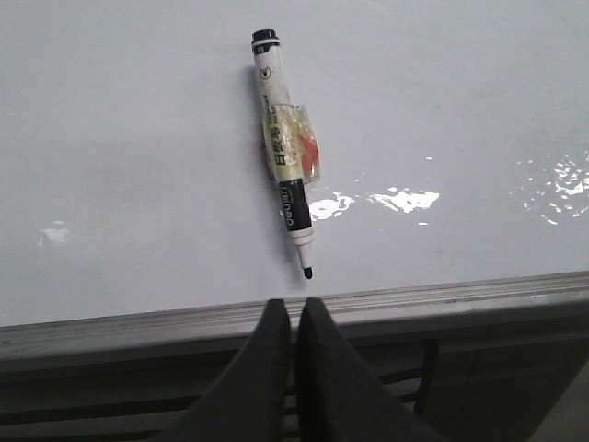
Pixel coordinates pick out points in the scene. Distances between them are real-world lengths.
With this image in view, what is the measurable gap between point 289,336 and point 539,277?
24.3 cm

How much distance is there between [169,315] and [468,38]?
0.786 ft

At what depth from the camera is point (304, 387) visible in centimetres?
9.6

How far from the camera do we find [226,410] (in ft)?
0.221

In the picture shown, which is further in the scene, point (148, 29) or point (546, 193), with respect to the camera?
point (546, 193)

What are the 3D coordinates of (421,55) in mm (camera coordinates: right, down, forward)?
(74, -87, 269)

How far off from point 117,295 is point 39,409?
14.1 cm

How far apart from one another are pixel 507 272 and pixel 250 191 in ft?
0.543

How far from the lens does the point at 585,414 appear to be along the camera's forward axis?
1.700ft

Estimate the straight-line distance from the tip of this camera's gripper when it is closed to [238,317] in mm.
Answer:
158

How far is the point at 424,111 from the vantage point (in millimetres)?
271

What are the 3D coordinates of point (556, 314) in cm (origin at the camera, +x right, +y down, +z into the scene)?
(16.3, 7.0, 28.5)

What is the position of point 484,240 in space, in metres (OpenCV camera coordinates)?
(0.116, 0.023, 0.280)

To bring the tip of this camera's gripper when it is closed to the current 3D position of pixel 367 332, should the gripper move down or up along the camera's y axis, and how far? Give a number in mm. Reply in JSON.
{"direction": "down", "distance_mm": 47}

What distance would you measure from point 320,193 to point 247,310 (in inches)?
3.21

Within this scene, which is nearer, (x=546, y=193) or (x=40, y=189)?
(x=40, y=189)

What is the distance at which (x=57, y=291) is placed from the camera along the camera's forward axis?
260mm

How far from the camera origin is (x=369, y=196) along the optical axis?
272 mm

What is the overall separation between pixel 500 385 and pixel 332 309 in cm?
27.8

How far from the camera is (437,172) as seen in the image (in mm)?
274

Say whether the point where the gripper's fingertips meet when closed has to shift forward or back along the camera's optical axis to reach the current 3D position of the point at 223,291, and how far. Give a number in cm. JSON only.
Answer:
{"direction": "forward", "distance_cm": 15.1}

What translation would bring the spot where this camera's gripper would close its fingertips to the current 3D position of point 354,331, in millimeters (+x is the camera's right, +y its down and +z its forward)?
(37, 45, 159)

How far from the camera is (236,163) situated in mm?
265

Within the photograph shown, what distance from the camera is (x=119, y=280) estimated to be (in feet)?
0.861
